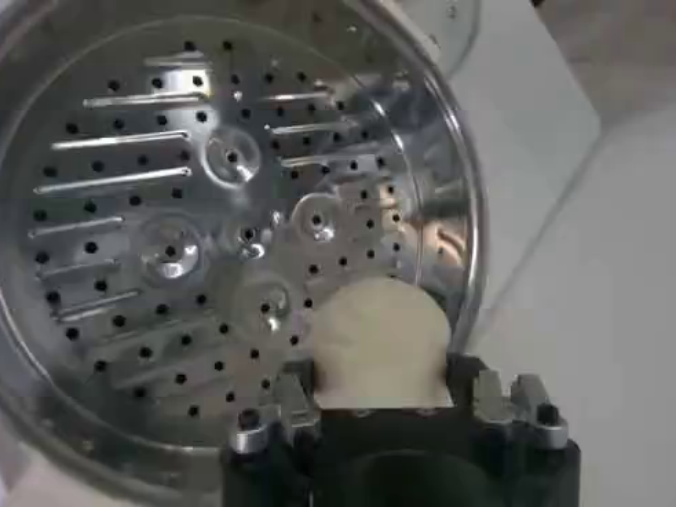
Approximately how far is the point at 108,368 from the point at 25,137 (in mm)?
136

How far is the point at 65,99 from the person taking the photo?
266mm

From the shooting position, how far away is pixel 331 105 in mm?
340

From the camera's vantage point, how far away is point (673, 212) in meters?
0.48

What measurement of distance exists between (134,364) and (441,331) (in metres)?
0.20

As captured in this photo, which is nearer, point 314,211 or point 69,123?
point 69,123

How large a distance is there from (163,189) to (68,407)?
136 mm

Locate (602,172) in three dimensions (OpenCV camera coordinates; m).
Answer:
(0.372, -0.113, 0.620)

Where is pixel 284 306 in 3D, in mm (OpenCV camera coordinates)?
(-37, 37, 318)

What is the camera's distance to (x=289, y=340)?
0.32 m

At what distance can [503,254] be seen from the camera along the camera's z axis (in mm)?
566

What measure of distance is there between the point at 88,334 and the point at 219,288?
0.256 feet

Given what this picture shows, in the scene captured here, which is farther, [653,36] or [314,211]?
[653,36]

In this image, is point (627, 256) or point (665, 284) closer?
point (665, 284)

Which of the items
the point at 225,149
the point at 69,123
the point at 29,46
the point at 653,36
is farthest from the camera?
the point at 653,36

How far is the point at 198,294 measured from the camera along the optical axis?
0.30 meters

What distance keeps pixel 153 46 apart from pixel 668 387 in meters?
0.45

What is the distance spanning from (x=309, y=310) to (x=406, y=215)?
10.6cm

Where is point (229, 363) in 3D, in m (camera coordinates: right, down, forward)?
(-0.071, 0.072, 0.303)

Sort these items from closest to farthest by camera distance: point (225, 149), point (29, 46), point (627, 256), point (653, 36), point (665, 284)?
point (29, 46) < point (225, 149) < point (665, 284) < point (627, 256) < point (653, 36)

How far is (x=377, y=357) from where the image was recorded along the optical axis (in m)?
0.17

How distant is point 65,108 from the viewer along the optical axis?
26.6 cm

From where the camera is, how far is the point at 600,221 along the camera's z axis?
0.55 meters
